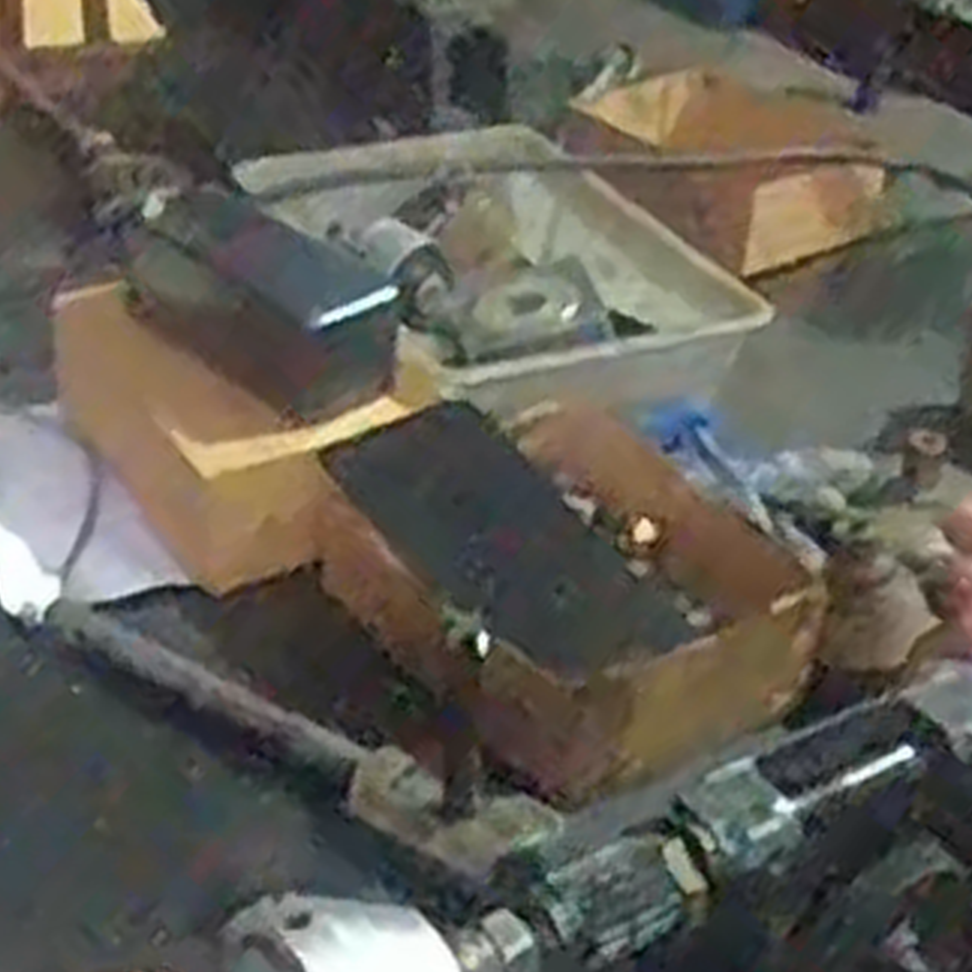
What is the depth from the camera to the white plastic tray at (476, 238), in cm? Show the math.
Edge pixels: (235, 167), (770, 318)
Physical size parallel to the image plane ≈ 26.8 cm
Apparent size = sqrt((770 - 235)^2 + (318 - 167)^2) = 556 px
Focal length ≈ 1790 px
Distance from the camera = focal length * physical size / apparent size = 1790 * 26.8 / 556 = 86.3 cm
